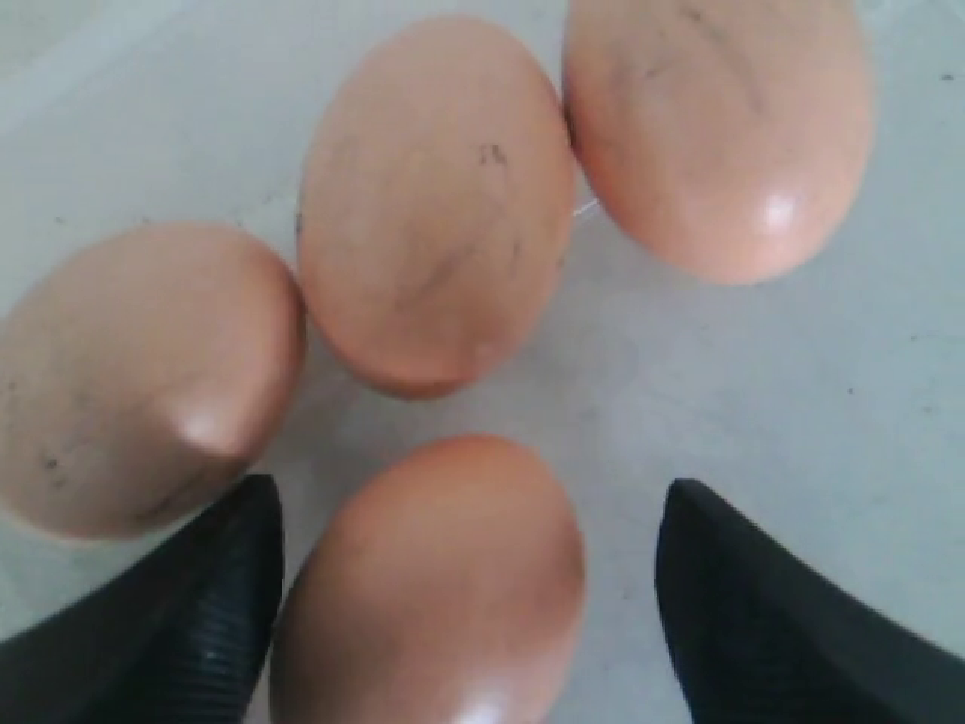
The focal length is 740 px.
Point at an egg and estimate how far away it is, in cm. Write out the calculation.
Pixel: (153, 355)
Opposite edges: (152, 227), (152, 528)
Apparent size = 528 − 227 = 301 px
True size ≈ 4.2 cm
Distance = focal length × true size ÷ apparent size = 740 × 4.2 ÷ 301 = 10.3 cm
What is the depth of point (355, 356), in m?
0.106
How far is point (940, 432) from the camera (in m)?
0.135
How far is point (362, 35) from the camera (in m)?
0.146
